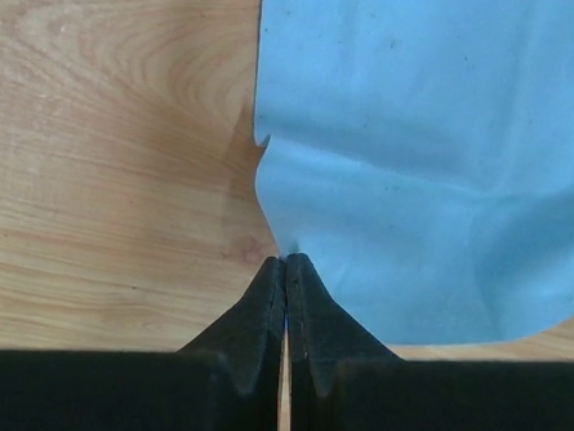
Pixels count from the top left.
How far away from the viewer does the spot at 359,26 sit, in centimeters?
16.2 cm
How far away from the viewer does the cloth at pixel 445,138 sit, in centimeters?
18.3 cm
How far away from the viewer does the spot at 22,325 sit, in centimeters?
18.4 cm
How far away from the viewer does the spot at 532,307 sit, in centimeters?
19.5 cm
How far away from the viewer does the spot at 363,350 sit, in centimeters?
8.4 cm
